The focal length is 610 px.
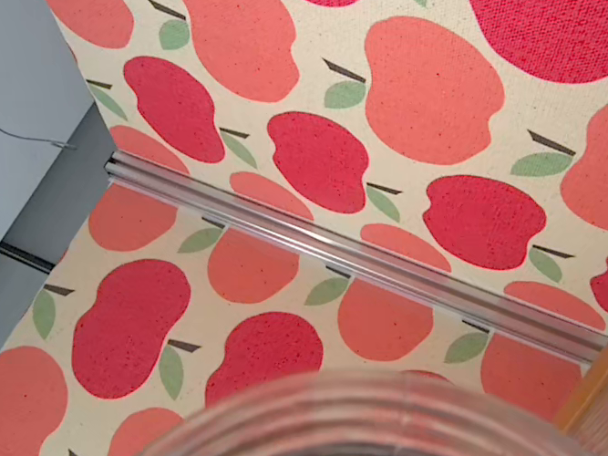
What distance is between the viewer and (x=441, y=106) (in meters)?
0.562

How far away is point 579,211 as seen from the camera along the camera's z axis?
59.2cm

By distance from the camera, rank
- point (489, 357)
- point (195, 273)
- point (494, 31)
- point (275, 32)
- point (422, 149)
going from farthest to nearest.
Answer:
1. point (195, 273)
2. point (489, 357)
3. point (422, 149)
4. point (275, 32)
5. point (494, 31)

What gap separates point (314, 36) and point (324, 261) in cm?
38.6

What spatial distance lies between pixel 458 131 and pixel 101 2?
1.369 feet

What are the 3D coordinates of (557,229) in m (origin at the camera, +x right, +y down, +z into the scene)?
(0.270, 0.000, 0.636)

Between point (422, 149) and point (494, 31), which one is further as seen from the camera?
point (422, 149)

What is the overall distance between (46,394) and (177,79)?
42.9 cm

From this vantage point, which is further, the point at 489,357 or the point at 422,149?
the point at 489,357

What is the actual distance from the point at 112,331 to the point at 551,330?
596 mm

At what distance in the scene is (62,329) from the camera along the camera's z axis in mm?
881

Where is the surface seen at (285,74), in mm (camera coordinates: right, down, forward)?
(-17, -152, 634)

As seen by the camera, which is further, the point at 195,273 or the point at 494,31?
the point at 195,273

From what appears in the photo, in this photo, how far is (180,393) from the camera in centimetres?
83.0

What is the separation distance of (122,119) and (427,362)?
0.536 metres

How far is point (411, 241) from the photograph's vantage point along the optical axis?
79.9 centimetres

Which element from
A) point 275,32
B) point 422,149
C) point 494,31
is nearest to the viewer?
point 494,31

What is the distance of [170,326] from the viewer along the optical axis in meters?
0.873

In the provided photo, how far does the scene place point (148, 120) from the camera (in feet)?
2.826

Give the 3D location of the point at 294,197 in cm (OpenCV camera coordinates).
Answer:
(-1.0, -4.2, 84.9)

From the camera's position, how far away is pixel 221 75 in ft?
2.280

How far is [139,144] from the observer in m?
0.928

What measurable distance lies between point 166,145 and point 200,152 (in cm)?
6.4
